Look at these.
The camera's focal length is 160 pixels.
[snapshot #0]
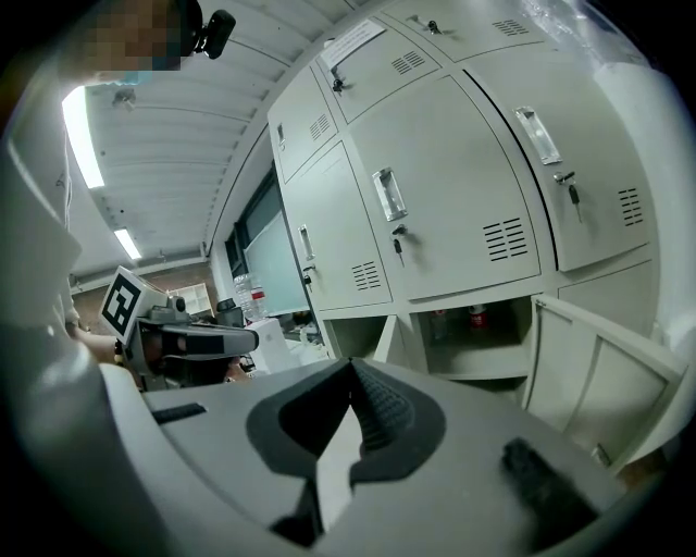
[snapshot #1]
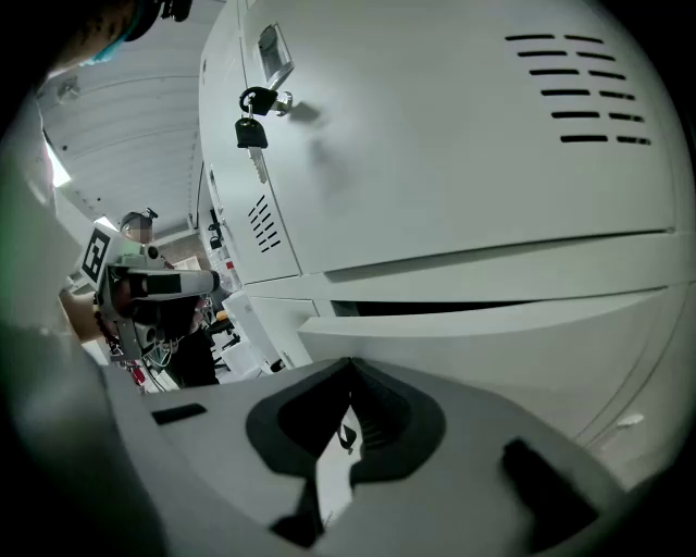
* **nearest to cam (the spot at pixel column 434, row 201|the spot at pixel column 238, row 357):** the spot at pixel column 434, row 201
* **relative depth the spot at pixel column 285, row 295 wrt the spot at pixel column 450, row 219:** 15 cm
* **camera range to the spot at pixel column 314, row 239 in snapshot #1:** 13 cm
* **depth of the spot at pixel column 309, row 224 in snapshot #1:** 12 cm
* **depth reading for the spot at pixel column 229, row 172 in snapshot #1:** 20 cm
